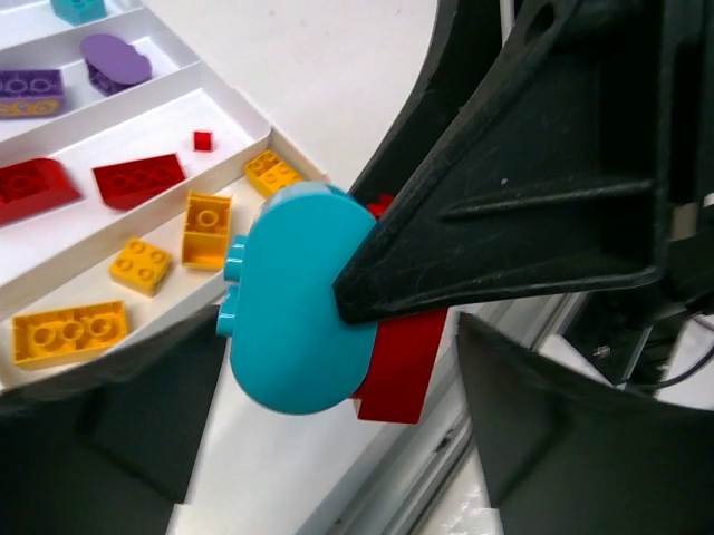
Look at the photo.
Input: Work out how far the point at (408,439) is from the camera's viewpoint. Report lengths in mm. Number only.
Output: 351
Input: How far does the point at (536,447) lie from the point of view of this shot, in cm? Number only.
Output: 8.4
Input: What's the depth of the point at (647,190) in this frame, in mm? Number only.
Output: 101
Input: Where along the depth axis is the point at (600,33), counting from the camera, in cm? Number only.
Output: 9.5
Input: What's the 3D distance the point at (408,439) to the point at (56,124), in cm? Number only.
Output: 36.9
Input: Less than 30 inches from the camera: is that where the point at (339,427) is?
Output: Yes
